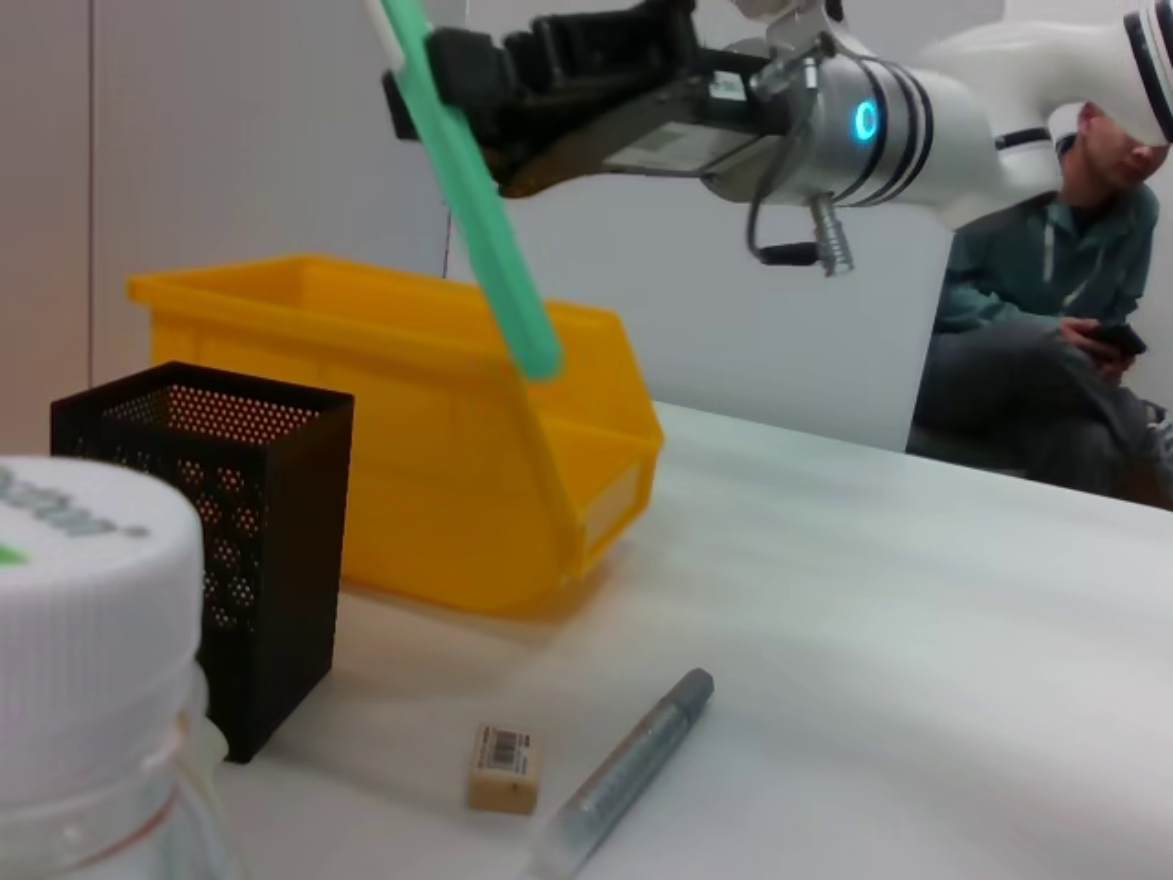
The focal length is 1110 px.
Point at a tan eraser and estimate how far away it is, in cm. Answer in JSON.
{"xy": [506, 752], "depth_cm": 37.0}
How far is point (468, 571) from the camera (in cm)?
48.2
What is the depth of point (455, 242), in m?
0.966
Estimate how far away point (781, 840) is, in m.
0.366
